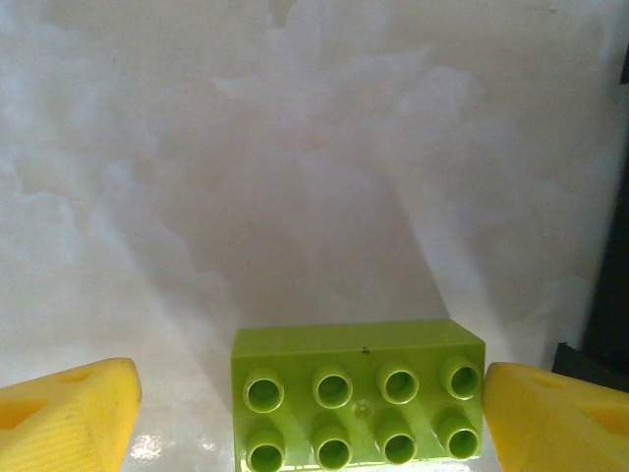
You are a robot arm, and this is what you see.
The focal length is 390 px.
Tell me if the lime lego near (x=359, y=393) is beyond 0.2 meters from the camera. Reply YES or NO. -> NO
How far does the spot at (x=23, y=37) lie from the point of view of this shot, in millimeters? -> 97 millimeters
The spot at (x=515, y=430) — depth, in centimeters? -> 8.1 centimeters
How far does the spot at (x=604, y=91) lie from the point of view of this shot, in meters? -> 0.112 meters
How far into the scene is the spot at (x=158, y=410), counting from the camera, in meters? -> 0.110 meters
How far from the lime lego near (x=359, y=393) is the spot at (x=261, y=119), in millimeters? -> 75 millimeters
